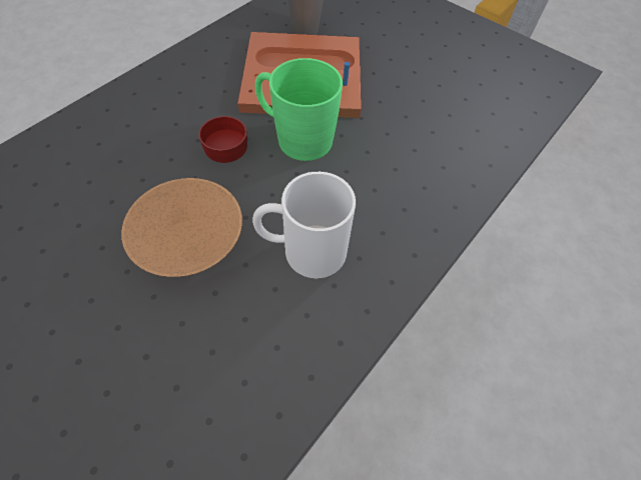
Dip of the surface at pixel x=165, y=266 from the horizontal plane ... 43 degrees
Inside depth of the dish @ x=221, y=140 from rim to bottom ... 2.4cm
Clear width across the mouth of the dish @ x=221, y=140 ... 6.5cm
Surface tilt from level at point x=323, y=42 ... 0 degrees
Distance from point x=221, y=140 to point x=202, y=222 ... 14.9cm
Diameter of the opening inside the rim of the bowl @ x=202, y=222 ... 14.0cm
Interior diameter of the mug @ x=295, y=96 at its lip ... 9.1cm
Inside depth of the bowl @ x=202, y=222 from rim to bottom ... 3.6cm
